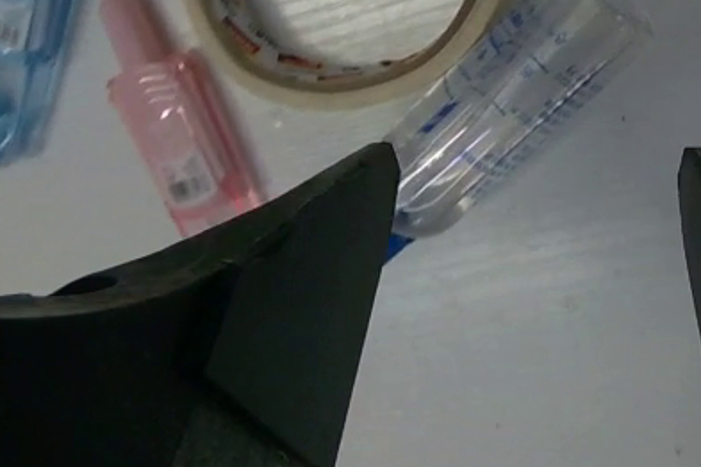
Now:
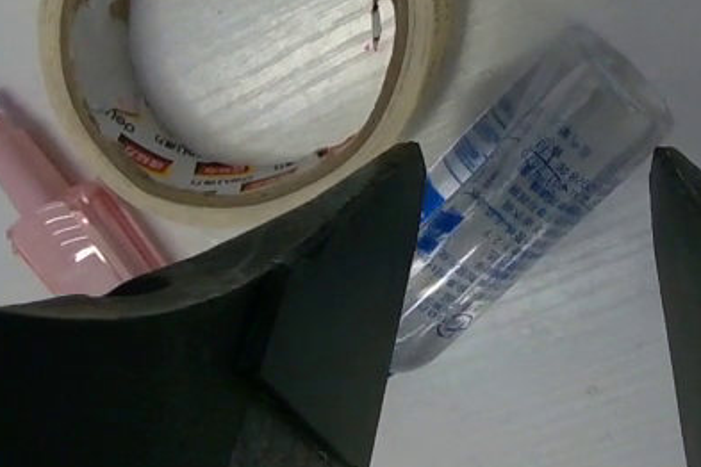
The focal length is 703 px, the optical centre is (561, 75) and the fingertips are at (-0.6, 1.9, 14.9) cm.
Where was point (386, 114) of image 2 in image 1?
[454, 38]
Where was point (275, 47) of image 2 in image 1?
out of view
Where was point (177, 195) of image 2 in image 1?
[265, 74]
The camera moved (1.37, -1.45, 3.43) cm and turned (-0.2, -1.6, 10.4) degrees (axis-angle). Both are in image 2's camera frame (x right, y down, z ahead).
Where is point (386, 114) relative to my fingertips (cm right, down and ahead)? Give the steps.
In image 1: (454, 38)
Lens distortion: small
Without the rotation = (454, 38) rotated by (0.2, 1.6, -10.4) degrees = (469, 54)
Disparity in x = 469 − 386 = 83 px
Pixels from centre = 469 − 561 = -92 px
Depth = (focal length × move right − pixels from centre × move ahead) ÷ disparity = (703 × 1.37 − (-92) × 3.43) ÷ 83 = (963.11 − (-315.56)) ÷ 83 = 1278.67 ÷ 83 = 15.4 cm
Right of the camera = (x − centre x) × depth ÷ focal length = (386 − 561) × 15.4 ÷ 703 = -3.8 cm
Down from the camera = (y − centre y) × depth ÷ focal length = (114 − 75) × 15.4 ÷ 703 = 0.9 cm
Offset = (right, down, depth) − fingertips = (-3.8, 0.9, 15.4) − (-0.6, 1.9, 14.9) = (-3.2, -1.0, 0.5) cm
If I closed now, would that point be between the fingertips? maybe
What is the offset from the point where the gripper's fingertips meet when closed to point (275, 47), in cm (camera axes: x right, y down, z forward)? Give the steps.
In image 1: out of view, so can't triangulate
Depth by eye ≈ 16.8 cm
Right of the camera = (x − centre x) × depth ÷ focal length = (275 − 561) × 16.8 ÷ 703 = -6.8 cm
Down from the camera = (y − centre y) × depth ÷ focal length = (47 − 75) × 16.8 ÷ 703 = -0.7 cm
Offset = (right, down, depth) − fingertips = (-6.8, -0.7, 16.8) − (-0.6, 1.9, 14.9) = (-6.2, -2.6, 1.9) cm
If I closed now, would that point be between the fingertips? no
